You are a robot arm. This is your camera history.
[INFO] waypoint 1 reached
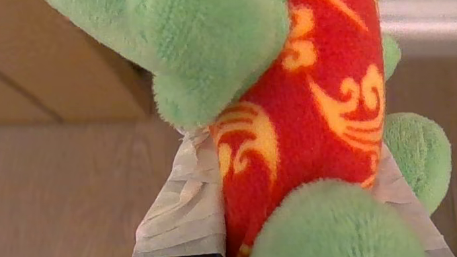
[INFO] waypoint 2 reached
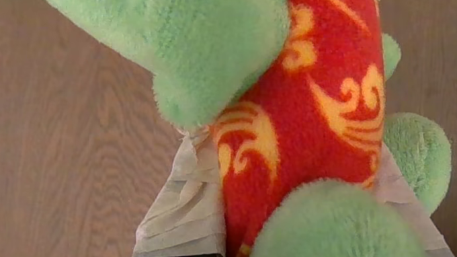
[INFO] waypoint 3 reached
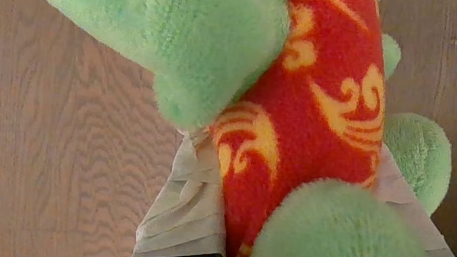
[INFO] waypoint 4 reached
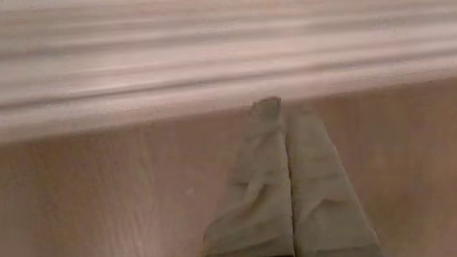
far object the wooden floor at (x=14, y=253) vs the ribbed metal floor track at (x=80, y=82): The wooden floor.
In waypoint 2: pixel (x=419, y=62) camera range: 636 mm.
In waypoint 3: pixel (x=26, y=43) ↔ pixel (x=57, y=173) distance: 188 mm.
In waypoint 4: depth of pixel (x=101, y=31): 411 mm.
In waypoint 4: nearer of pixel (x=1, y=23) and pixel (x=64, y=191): Pixel (x=1, y=23).
